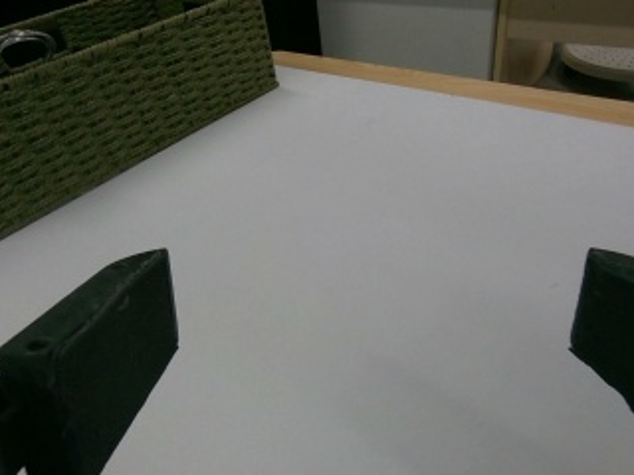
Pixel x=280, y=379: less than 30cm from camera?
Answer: yes
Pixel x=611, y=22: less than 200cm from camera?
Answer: yes
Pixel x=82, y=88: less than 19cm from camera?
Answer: no
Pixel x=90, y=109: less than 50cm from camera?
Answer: yes
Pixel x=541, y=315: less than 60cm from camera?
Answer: yes
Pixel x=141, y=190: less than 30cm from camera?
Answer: no
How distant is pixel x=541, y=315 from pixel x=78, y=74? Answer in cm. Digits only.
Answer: 43.2
